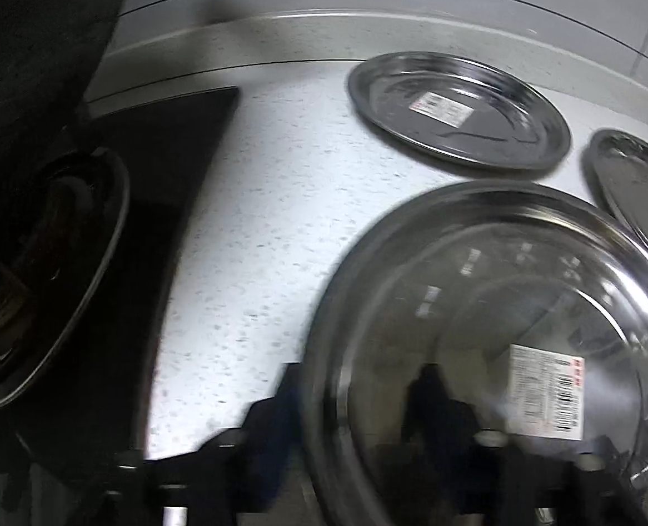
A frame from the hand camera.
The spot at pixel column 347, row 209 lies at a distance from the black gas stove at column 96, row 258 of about 14.0 cm.
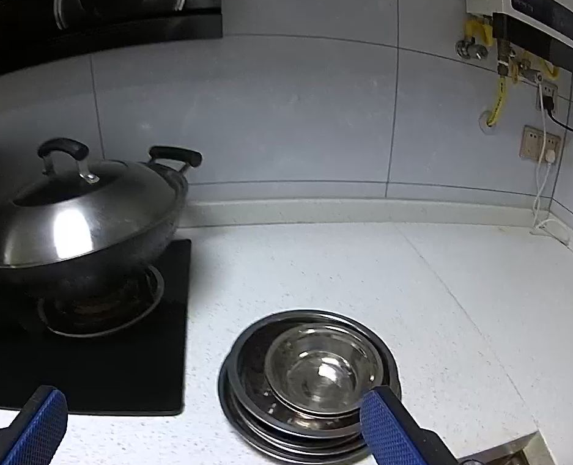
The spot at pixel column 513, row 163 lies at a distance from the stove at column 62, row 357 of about 105.5 cm.
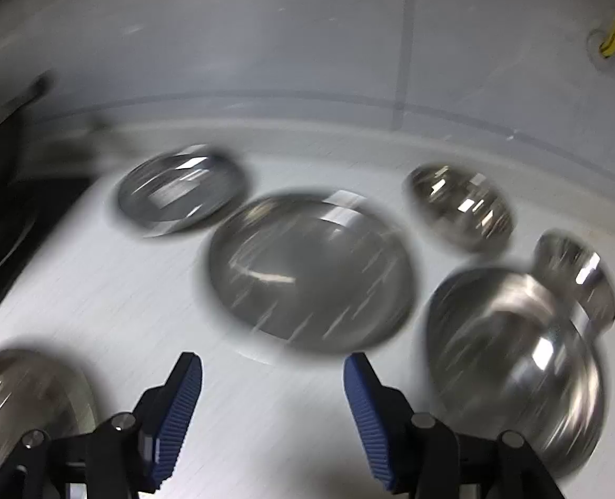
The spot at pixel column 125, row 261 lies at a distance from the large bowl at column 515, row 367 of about 35.4 cm.
